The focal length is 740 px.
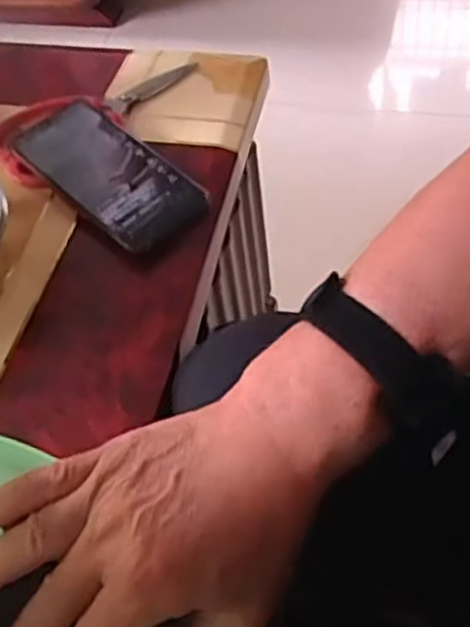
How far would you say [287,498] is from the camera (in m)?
0.319

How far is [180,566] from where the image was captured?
30.8 centimetres

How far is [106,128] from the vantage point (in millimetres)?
581

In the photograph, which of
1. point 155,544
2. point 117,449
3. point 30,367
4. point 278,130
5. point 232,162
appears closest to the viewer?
point 155,544

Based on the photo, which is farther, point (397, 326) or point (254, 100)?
point (254, 100)

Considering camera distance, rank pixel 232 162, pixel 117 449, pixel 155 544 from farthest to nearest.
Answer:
pixel 232 162 → pixel 117 449 → pixel 155 544

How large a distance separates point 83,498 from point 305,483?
0.097m

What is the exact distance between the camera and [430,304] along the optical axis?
0.310 meters

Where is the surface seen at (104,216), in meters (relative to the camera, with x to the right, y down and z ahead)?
(-0.093, -0.071, 0.528)

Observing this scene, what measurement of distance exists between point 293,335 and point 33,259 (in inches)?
10.96

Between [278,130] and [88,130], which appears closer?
[88,130]

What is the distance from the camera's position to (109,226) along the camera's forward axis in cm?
52.2

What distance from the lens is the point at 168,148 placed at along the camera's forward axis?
58.4 centimetres

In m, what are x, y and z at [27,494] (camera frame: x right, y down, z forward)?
(-0.091, 0.077, 0.348)

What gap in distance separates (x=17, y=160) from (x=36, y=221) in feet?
0.179

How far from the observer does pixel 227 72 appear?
0.636 meters

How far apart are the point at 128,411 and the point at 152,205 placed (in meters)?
0.159

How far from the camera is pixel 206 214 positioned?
0.529 meters

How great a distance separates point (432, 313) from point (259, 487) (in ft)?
0.332

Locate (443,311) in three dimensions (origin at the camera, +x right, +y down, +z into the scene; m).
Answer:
(0.088, -0.002, 0.310)

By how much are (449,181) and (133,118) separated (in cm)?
36.0

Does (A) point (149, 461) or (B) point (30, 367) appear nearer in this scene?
(A) point (149, 461)

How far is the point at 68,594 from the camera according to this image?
0.331 m
